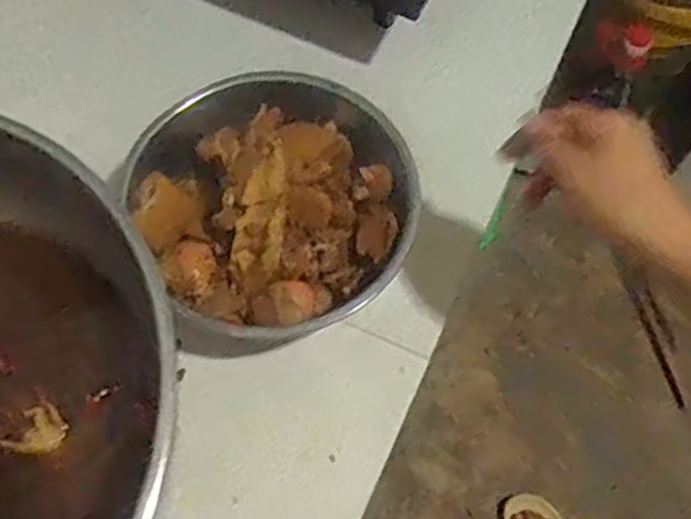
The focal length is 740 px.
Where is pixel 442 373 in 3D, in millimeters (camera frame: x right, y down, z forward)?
(186, 219, 1428)

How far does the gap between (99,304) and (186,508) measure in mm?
160

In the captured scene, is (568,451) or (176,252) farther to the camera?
(568,451)

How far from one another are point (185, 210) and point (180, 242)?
0.084 ft

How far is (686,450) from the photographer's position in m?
1.28

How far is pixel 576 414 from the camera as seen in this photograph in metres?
1.36

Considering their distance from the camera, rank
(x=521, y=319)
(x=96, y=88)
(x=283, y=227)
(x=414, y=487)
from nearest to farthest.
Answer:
(x=283, y=227) → (x=96, y=88) → (x=414, y=487) → (x=521, y=319)

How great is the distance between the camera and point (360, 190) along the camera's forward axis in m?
0.59

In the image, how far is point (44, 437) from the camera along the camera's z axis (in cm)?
42.8

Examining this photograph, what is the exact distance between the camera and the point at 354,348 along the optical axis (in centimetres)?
58.4

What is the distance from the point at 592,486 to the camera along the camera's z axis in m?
1.34

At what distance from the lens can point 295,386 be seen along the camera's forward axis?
565 millimetres

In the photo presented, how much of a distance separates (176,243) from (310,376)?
14.4 centimetres

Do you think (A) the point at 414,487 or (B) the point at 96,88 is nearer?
(B) the point at 96,88

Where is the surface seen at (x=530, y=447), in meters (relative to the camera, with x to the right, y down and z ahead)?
(0.345, 0.351, 1.386)

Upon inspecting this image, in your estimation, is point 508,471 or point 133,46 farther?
point 508,471

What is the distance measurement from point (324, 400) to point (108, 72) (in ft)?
1.16

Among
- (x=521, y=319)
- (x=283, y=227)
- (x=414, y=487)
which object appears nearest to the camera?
(x=283, y=227)

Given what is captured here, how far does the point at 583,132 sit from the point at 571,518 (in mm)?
1084

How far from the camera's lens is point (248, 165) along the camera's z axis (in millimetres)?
541

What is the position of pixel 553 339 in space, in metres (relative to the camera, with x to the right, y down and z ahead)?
(0.386, 0.148, 1.374)

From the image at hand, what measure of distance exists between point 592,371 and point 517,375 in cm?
13.5

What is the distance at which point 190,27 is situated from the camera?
68.6cm
